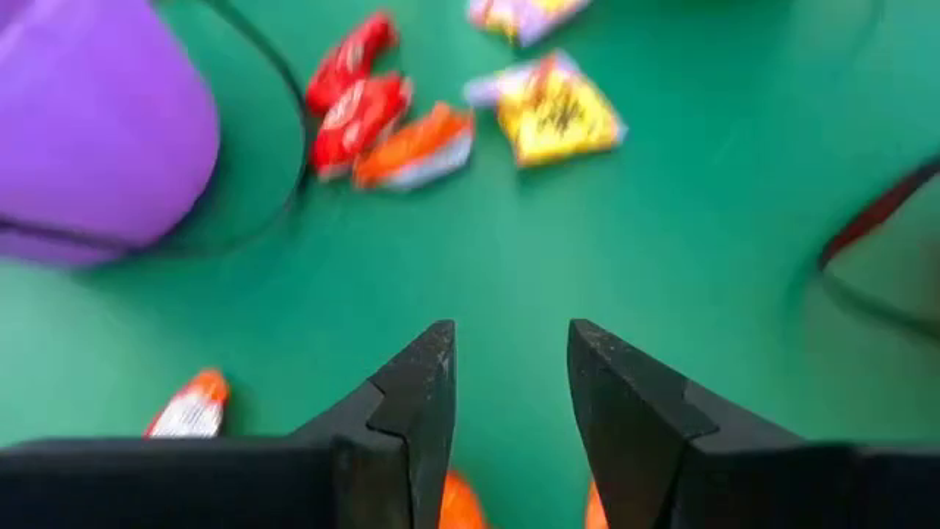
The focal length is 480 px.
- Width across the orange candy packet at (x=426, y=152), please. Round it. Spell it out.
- Three centimetres.
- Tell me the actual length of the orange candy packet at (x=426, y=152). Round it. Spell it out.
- Seven centimetres.
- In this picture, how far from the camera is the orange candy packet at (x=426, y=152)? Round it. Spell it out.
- Twenty-six centimetres.
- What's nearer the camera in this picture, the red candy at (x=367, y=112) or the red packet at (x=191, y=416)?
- The red packet.
